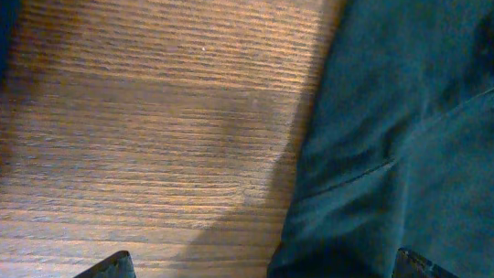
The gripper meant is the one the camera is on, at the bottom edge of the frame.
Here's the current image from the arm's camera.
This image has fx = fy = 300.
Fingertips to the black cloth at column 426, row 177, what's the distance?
About 98 millimetres.

